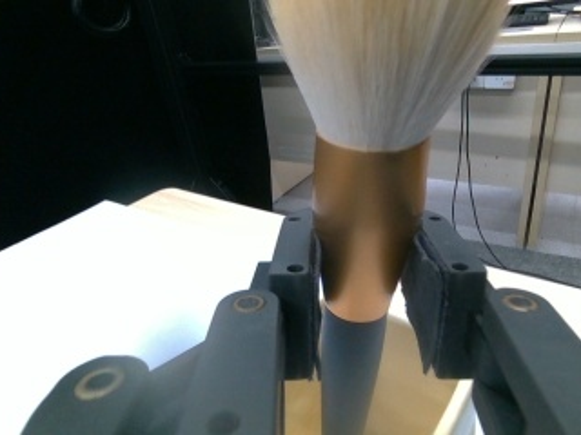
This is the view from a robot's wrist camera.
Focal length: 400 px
Point to a big brush, then give the depth in cm. If it isn't there, say "N/A". Answer: (371, 225), 9 centimeters
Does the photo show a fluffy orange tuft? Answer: No
